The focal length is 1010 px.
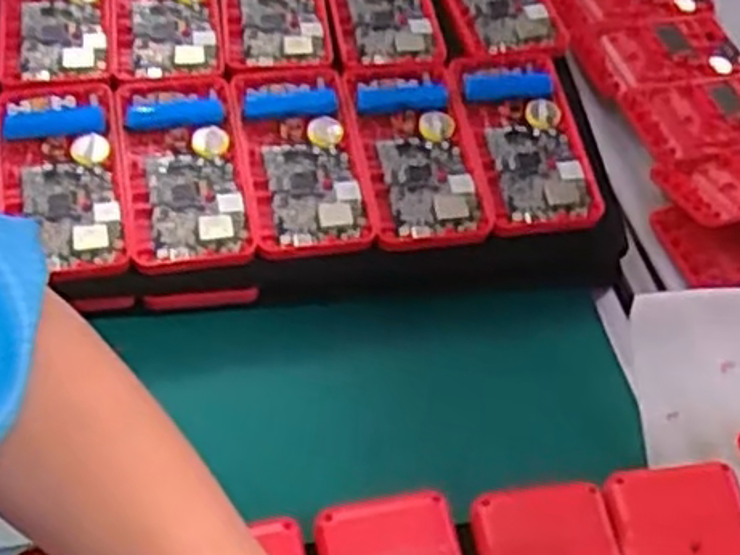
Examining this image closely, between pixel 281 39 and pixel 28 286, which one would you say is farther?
pixel 281 39

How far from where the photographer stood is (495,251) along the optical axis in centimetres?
52.6

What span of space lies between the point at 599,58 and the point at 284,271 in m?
0.27

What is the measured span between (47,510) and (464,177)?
276mm

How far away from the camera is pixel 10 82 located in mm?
544

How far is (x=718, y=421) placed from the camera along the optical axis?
511 millimetres

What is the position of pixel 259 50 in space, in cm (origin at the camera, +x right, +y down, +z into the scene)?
(-6.4, -13.1, 57.8)

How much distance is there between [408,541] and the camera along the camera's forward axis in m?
0.44

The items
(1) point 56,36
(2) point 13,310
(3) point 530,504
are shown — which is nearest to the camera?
(2) point 13,310

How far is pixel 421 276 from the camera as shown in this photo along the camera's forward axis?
528 mm

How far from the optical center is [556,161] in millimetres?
551

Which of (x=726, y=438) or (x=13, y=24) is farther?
(x=13, y=24)

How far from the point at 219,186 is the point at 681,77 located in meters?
0.32

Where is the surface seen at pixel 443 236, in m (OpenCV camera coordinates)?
(0.038, -0.021, 0.519)

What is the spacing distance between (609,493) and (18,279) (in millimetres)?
273

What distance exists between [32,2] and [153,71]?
89 mm

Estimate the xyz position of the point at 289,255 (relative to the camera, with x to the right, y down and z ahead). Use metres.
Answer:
(-0.041, -0.011, 0.509)

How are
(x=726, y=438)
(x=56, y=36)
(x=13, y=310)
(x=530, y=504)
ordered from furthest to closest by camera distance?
(x=56, y=36) > (x=726, y=438) > (x=530, y=504) > (x=13, y=310)

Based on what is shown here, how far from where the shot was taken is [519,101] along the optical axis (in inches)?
22.33

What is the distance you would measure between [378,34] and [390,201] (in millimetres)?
119

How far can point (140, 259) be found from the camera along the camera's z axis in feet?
1.62

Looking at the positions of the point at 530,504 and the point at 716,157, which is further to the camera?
the point at 716,157

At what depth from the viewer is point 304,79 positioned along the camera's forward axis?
563 mm
